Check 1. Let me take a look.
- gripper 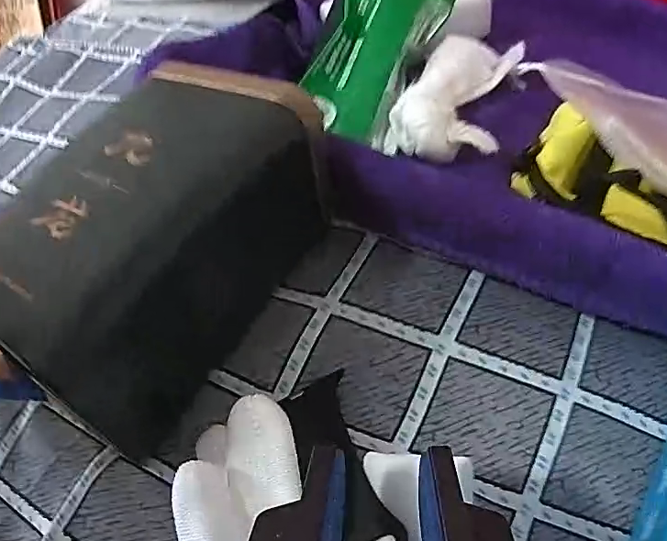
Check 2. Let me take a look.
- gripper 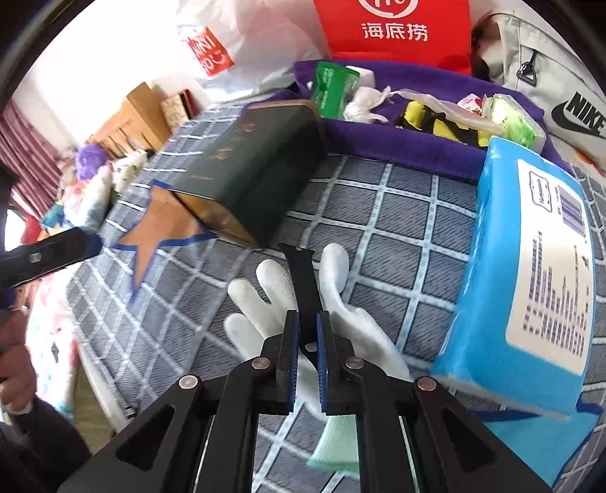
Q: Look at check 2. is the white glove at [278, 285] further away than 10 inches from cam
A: no
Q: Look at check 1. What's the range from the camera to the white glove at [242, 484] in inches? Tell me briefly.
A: 5.2 inches from the camera.
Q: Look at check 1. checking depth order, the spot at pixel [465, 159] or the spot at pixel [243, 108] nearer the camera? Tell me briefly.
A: The spot at pixel [243, 108] sits closer.
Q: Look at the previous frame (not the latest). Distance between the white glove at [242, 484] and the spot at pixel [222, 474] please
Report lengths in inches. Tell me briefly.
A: Somewhere around 0.2 inches.
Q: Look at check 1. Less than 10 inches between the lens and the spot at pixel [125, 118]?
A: yes
